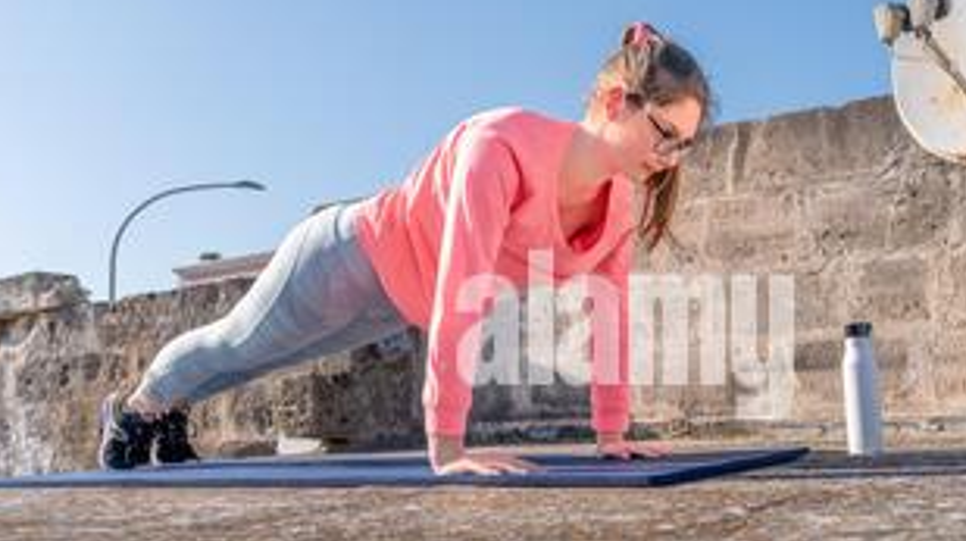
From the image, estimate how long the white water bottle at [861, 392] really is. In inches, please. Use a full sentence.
In real life, the white water bottle at [861, 392] is about 9.7 in long.
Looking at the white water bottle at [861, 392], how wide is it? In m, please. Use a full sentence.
From the image, the width of the white water bottle at [861, 392] is estimated at 0.059 m.
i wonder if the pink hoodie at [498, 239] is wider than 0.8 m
No
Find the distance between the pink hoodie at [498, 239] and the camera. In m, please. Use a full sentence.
The estimated depth of the pink hoodie at [498, 239] from the camera is 1.866 m.
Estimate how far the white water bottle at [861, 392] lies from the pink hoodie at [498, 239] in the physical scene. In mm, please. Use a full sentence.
The distance from the pink hoodie at [498, 239] to the white water bottle at [861, 392] is 750 mm.
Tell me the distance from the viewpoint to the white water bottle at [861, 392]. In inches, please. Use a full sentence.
Relative to the camera, the white water bottle at [861, 392] sits at a depth of 84.4 in.
